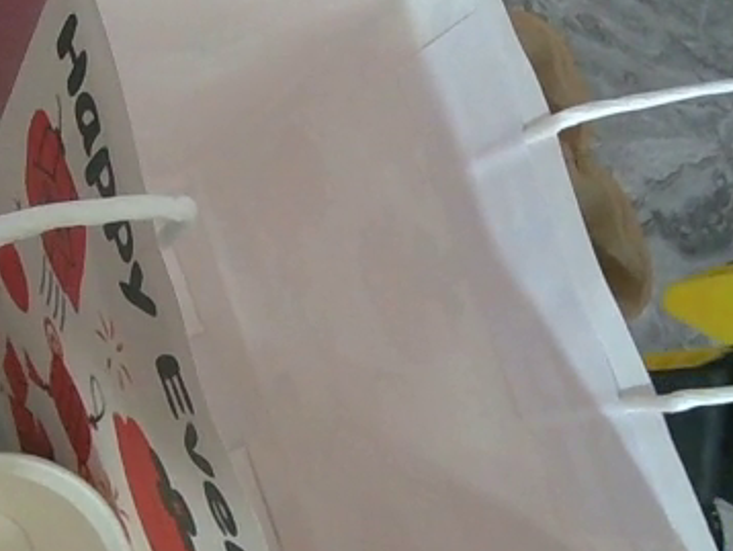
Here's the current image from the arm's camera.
1. Order the surface at (707,50) and the surface at (602,474) by distance to the camera: which is closest?
The surface at (602,474).
2. please estimate depth for the surface at (584,177)
About 52.3 centimeters.
3. Is the gap between the camera and the surface at (676,64) smaller than 170 centimeters? Yes or no?
Yes.
4. Where along the depth axis is the surface at (351,396), counting from the camera?
About 32.2 centimeters.
5. I need the actual distance from the surface at (602,474) to the surface at (719,132), not the on-screen one.
About 57.5 centimeters.
